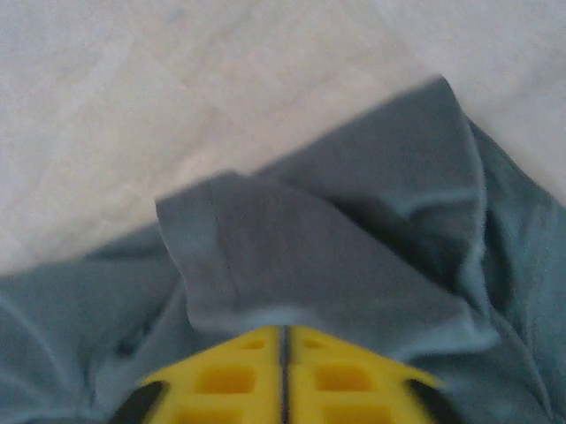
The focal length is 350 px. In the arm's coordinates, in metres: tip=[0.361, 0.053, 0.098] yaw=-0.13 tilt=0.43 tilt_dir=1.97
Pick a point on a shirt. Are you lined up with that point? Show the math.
Shirt: pixel (301, 257)
Going straight down, the gripper lands at: (306, 297)
Offset right in the image ~ -0.002 m
Offset up in the image ~ 0.015 m
Image right, in the arm's axes = (cos(yaw), sin(yaw)) = (cos(-0.13), sin(-0.13)) = (0.992, -0.130)
Image up, in the arm's axes = (-sin(yaw), cos(yaw)) = (0.130, 0.992)
Move = offset right * image right + offset up * image up = -0.002 * (0.992, -0.130) + 0.015 * (0.130, 0.992) = (0.000, 0.015) m
New position = tip + move = (0.361, 0.053) + (0.000, 0.015) = (0.361, 0.068) m
Distance to move = sqrt(0.000**2 + 0.015**2) = 0.015 m
Lined up (within 0.02 m)? 0.015 < 0.02, so yes
